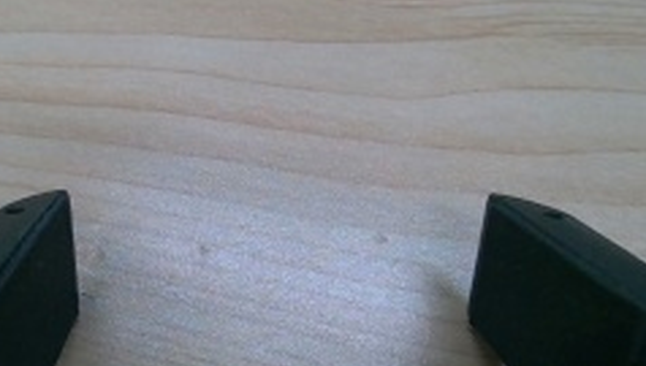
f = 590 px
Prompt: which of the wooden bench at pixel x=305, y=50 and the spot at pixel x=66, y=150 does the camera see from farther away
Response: The wooden bench at pixel x=305, y=50

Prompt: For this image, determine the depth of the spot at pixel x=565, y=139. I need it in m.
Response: 0.131 m

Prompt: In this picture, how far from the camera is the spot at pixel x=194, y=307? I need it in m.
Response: 0.100 m

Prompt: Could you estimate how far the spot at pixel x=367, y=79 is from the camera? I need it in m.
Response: 0.133 m

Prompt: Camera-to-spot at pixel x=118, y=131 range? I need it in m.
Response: 0.117 m

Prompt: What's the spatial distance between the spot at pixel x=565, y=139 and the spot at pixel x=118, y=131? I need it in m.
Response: 0.092 m

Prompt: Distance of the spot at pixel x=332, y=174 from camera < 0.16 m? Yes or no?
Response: Yes

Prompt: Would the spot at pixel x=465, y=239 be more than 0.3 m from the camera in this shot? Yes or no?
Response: No

